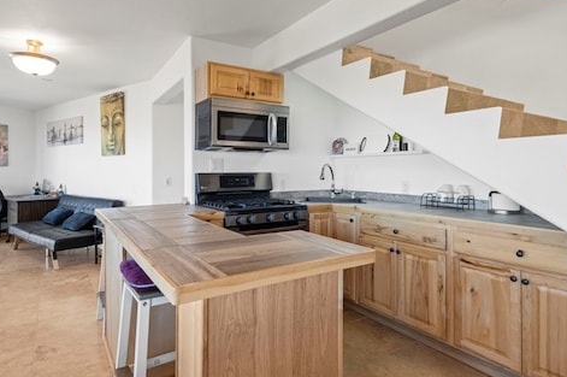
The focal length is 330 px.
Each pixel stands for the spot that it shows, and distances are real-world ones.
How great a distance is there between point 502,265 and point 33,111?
784 centimetres

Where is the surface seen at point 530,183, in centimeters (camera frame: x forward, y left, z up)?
(165, -118, 3)

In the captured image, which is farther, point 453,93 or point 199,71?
point 199,71

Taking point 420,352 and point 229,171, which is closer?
point 420,352

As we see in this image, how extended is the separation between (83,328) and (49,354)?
37 cm

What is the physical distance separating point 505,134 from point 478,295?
3.14 feet

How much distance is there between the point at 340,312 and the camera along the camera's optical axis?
1.34 metres

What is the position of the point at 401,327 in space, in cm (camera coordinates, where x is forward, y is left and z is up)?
(263, -89, -104)

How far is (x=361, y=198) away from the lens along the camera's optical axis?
3442 millimetres

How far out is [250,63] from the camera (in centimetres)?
336

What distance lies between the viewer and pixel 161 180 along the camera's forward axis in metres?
4.34

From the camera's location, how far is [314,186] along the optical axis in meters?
3.76

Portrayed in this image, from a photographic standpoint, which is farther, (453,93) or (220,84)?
(220,84)

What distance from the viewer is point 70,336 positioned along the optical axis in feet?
8.11

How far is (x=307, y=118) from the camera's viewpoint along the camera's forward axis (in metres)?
3.64

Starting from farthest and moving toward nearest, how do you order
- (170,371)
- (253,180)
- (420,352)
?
1. (253,180)
2. (420,352)
3. (170,371)

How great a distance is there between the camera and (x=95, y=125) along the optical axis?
5.26m

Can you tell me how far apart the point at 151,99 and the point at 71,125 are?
92.4 inches

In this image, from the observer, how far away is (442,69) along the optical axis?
2.83 metres

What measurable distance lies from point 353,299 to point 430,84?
5.85 ft

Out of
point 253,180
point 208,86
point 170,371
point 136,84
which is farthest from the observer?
point 136,84

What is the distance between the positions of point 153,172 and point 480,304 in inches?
146

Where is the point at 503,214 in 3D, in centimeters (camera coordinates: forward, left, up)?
(224, -142, -16)
